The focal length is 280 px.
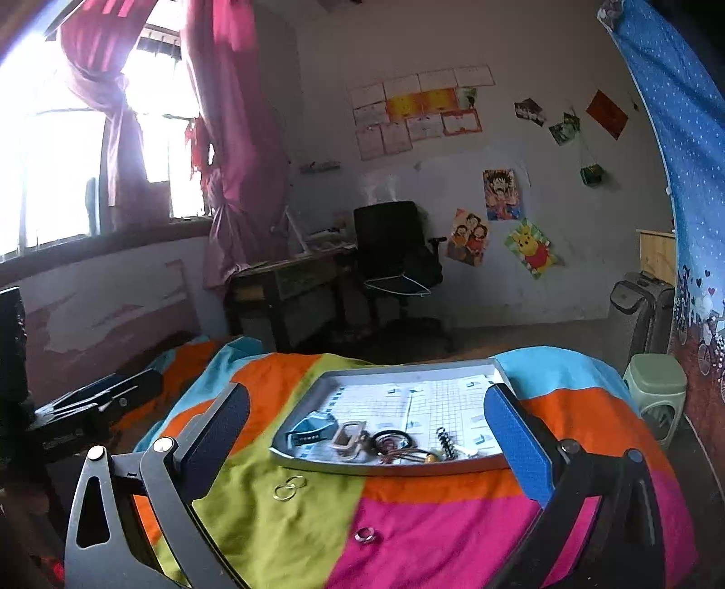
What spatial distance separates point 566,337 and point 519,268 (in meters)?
0.603

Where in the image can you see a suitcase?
(643,313)

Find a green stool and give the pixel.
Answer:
(656, 390)

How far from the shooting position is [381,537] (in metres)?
0.223

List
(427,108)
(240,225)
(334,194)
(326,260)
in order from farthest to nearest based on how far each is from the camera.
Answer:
(334,194), (427,108), (326,260), (240,225)

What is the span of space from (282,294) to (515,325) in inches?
66.20

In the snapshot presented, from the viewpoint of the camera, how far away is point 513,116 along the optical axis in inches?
57.38

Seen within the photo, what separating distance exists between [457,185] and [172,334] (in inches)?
76.95

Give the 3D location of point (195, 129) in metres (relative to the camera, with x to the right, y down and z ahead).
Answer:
(-0.890, -0.930, 1.047)

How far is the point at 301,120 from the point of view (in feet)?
6.483

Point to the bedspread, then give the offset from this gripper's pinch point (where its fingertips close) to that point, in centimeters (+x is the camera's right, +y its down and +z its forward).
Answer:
[453,522], offset (9.4, 19.5, 9.1)

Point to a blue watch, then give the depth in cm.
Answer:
(311, 432), 36.2 cm

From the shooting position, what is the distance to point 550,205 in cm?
155.7

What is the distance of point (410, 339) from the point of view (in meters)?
2.006

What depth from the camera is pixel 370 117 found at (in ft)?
6.044

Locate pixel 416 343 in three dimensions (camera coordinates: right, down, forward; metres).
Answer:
(0.366, 0.262, 1.931)

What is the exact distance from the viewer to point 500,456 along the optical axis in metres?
0.258

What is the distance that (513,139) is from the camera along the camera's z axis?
151.9cm

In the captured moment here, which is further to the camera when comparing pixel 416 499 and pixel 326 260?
pixel 326 260

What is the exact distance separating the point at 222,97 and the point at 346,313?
1905mm

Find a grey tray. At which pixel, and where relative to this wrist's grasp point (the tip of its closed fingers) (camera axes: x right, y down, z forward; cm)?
(304, 403), offset (-10.8, 13.8, 34.5)

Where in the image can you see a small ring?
(367, 534)

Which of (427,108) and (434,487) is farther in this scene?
(427,108)
